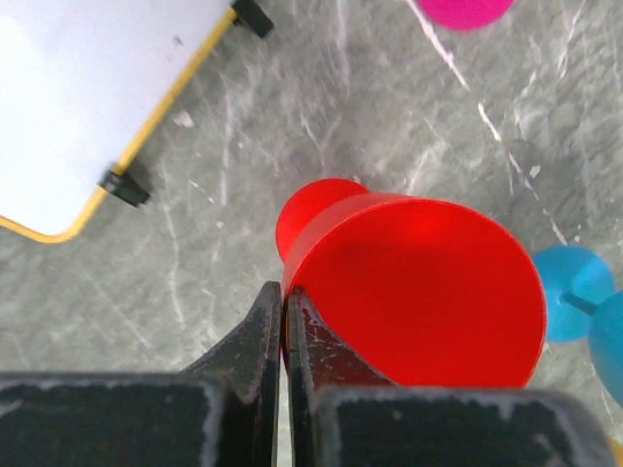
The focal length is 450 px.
Pixel (421,108) lies at roughly 329 mm from the camera.
The estimated depth of pixel (597,302) from the camera is 340 mm.
The distance between the lens and pixel (592,333) is 251 mm.
From the look of it, pixel (606,78) is 324 mm from the camera.
